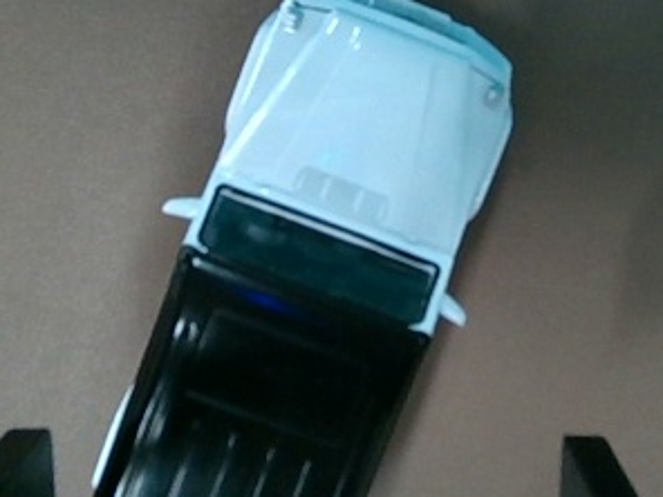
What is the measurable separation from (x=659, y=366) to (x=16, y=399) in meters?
0.140

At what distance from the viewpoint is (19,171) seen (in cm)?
18.7

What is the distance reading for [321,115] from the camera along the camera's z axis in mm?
157

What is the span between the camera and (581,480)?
0.444 ft

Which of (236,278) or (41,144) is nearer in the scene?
(236,278)

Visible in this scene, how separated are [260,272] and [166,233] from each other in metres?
0.041

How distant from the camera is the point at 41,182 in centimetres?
18.7

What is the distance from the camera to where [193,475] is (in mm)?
162

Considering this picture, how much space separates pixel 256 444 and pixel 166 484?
18mm

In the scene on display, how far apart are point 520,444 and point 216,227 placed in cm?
8.6

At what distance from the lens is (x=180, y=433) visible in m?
0.161

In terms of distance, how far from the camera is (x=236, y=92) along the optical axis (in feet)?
0.542

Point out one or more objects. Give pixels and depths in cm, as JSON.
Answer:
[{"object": "white jeep toy", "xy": [301, 381], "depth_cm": 15.8}]

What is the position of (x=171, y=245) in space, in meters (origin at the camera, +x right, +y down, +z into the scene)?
(-0.034, -0.001, 0.188)

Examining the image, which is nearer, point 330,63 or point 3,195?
point 330,63

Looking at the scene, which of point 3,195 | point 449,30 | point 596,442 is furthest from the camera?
point 3,195

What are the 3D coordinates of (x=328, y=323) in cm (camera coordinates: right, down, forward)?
(0.0, 1.3, 15.5)

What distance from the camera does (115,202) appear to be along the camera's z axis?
0.187 meters
